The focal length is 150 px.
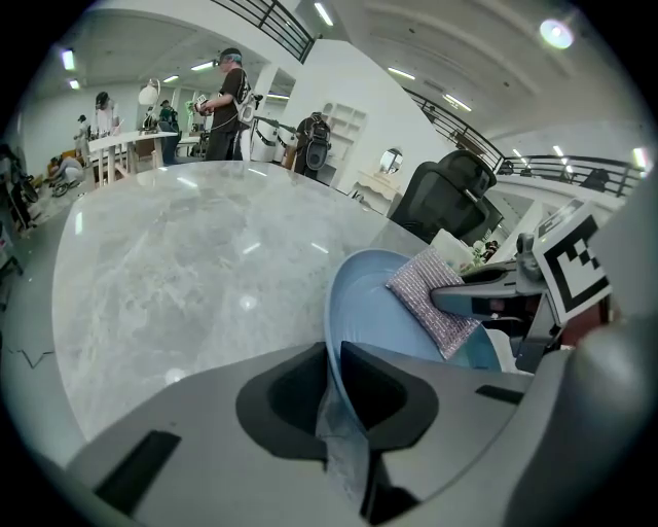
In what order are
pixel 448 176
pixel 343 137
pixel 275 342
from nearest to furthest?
pixel 275 342
pixel 448 176
pixel 343 137

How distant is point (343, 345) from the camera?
0.326 feet

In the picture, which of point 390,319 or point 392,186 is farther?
point 392,186

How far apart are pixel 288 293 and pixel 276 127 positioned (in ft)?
11.86

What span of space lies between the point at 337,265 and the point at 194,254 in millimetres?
166

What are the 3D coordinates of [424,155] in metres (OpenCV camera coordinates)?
(1.826, -2.224, 2.441)

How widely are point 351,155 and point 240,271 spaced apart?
3.55 m

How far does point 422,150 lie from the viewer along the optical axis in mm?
2410

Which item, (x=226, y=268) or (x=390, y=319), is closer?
(x=226, y=268)

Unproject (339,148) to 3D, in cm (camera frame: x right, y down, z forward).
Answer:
(15.1, -247.5, 277.7)

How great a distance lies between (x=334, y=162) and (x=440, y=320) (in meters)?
3.58

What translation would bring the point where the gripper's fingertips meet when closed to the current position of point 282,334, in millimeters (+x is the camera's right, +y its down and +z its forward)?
(-47, -2, 2)

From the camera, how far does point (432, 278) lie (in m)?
0.18

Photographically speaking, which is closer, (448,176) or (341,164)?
(448,176)

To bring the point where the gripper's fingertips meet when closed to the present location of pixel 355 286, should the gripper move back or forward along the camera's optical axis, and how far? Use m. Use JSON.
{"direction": "forward", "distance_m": 0.051}

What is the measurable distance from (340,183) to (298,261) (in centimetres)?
340.0

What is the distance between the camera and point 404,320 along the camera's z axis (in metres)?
0.16

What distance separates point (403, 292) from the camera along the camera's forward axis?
18.2cm

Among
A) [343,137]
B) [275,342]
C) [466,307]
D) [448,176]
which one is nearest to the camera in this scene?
[275,342]

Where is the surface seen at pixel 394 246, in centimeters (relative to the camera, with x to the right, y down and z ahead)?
(14.3, -4.8, 34.3)

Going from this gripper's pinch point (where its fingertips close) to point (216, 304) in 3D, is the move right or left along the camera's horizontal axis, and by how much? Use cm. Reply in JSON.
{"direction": "left", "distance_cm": 10.1}

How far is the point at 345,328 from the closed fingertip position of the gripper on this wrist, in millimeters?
25

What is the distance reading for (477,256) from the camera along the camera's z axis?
350 millimetres

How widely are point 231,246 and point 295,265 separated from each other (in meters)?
0.08

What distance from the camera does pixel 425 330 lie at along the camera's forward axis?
16.6cm

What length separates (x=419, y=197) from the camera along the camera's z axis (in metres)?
0.63

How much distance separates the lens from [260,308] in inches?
4.72
